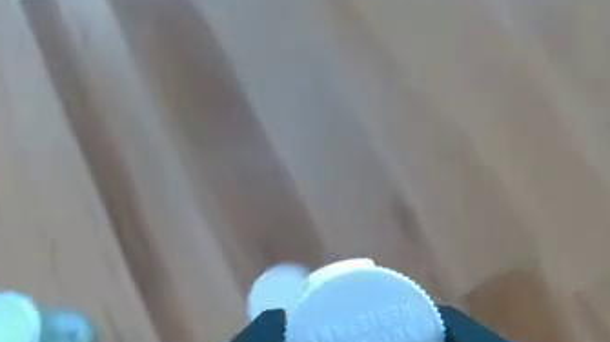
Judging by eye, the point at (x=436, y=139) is 292 mm from the camera.
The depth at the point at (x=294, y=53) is 311 mm.
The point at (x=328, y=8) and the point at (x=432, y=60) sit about 61 mm from each other.
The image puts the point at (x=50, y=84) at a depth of 313 mm.
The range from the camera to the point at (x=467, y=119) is 294 mm.
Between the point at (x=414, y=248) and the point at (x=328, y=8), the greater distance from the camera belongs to the point at (x=328, y=8).
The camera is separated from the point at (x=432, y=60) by 305 mm.
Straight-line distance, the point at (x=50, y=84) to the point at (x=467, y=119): 214 mm.
